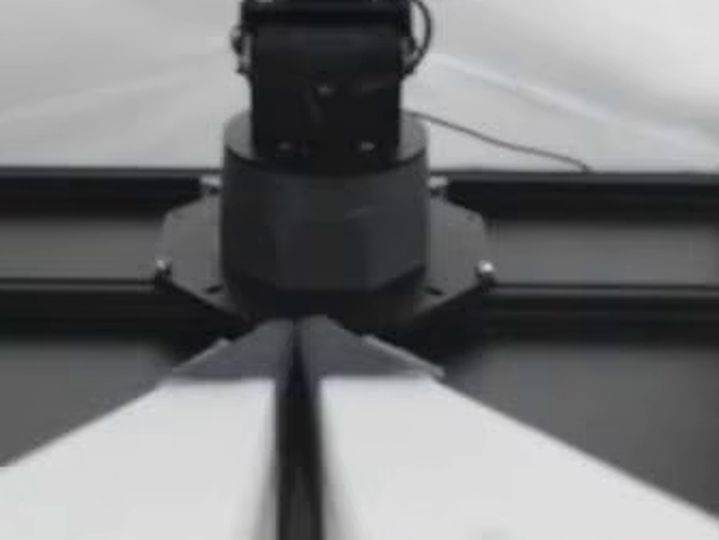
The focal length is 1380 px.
how far is the point at (93,84) from the point at (593,155) in real life
[A] 37.2 cm
[B] 78.5 cm
[C] 54.1 cm
[A] 37.2 cm
Check if the point at (93,84) is closer to camera than the point at (685,424).
[A] No
[B] Yes
[A] No
Tell me by how much the point at (593,155) is farther from the camera than the point at (599,313).
[A] 23.8 cm
[B] 166.9 cm
[C] 87.2 cm
[D] 45.5 cm
[A] 23.8 cm
Distance, the point at (136,362) to the point at (599,313)?
[A] 48.2 cm
[B] 90.2 cm
[C] 25.8 cm
[C] 25.8 cm
